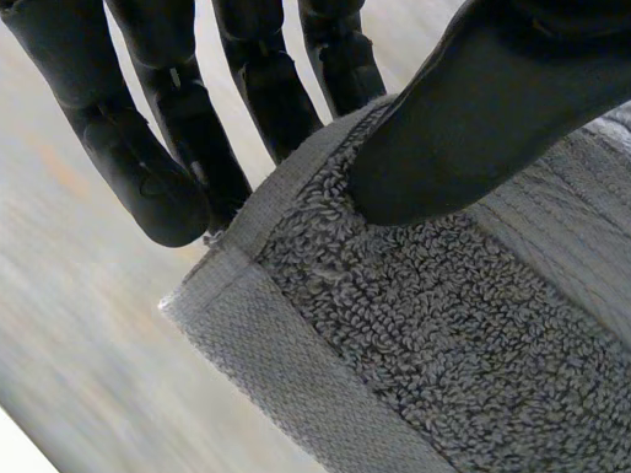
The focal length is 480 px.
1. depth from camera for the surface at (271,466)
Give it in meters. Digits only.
0.533
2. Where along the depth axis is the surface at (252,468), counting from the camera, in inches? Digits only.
20.9
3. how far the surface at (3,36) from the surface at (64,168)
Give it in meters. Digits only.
0.174
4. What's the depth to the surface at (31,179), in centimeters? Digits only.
54.6
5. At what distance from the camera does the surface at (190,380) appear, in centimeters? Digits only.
53.6
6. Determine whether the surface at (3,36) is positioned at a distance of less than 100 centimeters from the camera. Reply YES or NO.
YES
